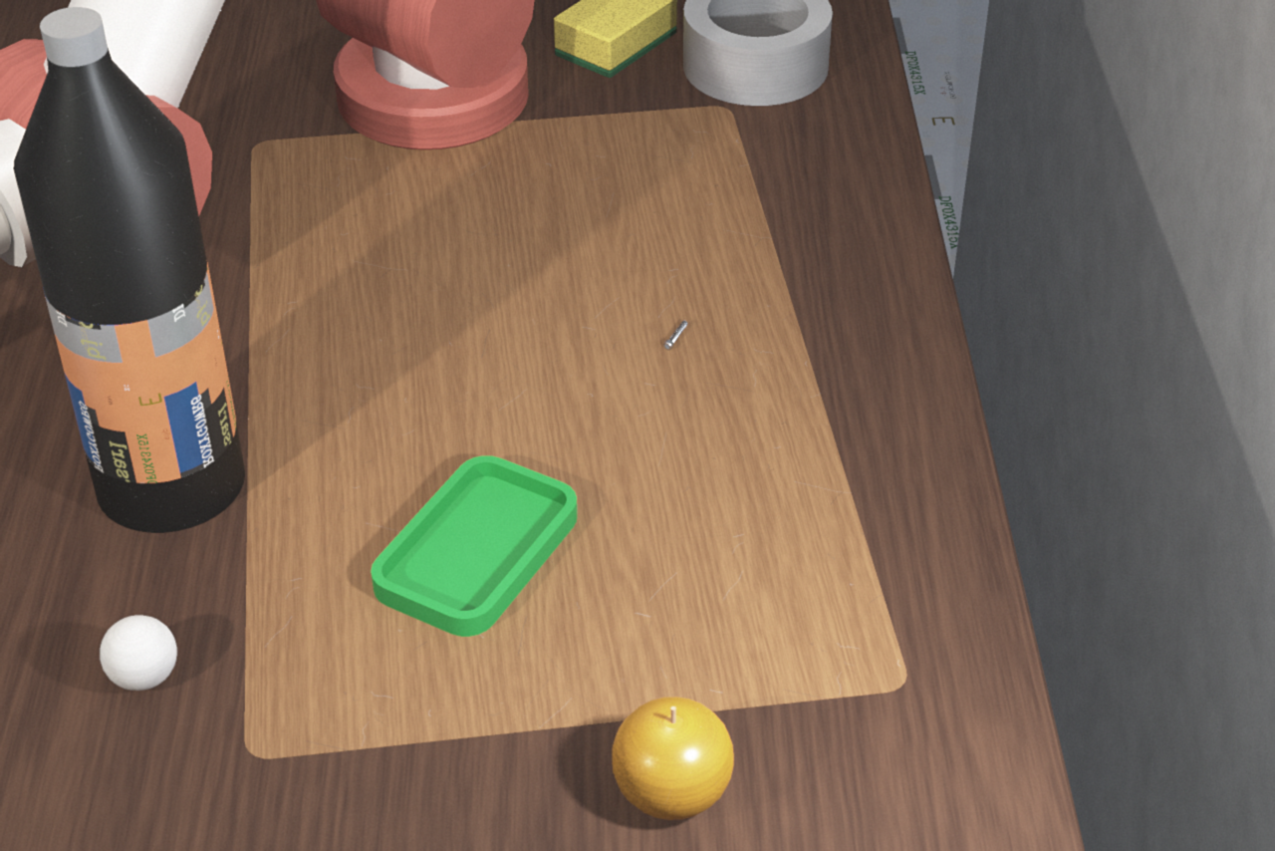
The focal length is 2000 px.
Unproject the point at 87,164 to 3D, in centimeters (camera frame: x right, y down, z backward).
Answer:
(-27.5, -13.0, -100.3)

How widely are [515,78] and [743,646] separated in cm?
54.4

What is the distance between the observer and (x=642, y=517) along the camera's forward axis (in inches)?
46.10

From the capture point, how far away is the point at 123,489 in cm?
114.3

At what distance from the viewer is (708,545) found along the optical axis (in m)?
1.15

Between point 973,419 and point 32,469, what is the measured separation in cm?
57.2

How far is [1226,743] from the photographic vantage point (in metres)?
1.49

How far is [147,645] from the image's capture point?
1051mm

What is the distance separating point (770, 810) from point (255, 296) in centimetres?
52.8

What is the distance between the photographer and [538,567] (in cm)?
113.8

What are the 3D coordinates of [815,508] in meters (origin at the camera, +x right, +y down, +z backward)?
(0.104, 0.049, -1.176)

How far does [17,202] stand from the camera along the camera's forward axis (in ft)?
3.87

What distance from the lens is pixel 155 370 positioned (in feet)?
3.56

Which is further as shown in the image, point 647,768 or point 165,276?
point 165,276

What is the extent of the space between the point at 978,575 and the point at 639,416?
235mm

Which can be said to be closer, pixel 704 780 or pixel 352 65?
pixel 704 780

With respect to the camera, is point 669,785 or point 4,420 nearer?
point 669,785
